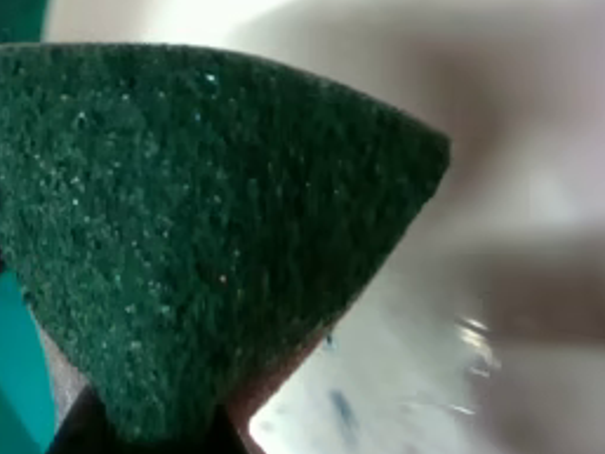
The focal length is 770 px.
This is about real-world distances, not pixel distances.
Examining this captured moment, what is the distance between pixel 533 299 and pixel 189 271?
0.057 m

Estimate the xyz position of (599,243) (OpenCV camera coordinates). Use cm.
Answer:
(3.7, 0.2, 10.8)

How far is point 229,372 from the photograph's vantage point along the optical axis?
81mm

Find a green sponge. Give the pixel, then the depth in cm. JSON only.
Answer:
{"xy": [189, 234], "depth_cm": 7.8}

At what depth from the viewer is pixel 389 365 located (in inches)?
5.35

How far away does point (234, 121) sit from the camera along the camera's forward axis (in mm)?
79

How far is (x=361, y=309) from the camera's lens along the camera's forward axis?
0.451ft

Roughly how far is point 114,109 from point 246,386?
0.106 feet

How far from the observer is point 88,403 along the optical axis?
85 mm

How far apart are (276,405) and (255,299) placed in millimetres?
81

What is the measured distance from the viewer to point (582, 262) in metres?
0.110

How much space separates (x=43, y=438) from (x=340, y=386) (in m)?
0.153

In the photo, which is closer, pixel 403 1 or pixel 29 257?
pixel 29 257

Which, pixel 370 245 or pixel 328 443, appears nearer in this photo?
pixel 370 245

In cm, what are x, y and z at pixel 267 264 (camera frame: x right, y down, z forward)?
(-0.4, 0.4, 8.1)

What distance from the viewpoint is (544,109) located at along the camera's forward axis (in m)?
0.107

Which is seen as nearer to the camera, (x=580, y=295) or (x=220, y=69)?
(x=220, y=69)

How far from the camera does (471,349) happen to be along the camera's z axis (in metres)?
0.125
